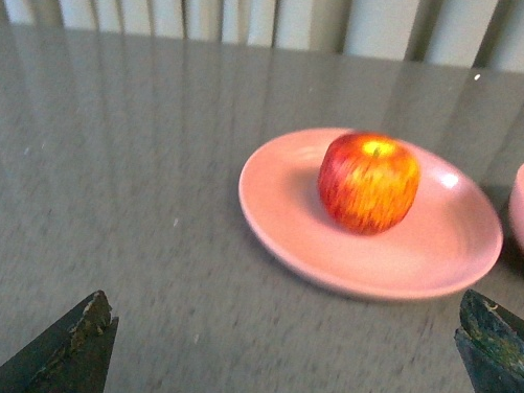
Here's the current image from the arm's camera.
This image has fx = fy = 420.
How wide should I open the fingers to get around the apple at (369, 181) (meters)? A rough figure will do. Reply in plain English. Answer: The apple at (369, 181) is roughly 0.07 meters across.
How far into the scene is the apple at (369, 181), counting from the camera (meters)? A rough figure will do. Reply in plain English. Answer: The camera depth at the apple at (369, 181) is 0.28 meters.
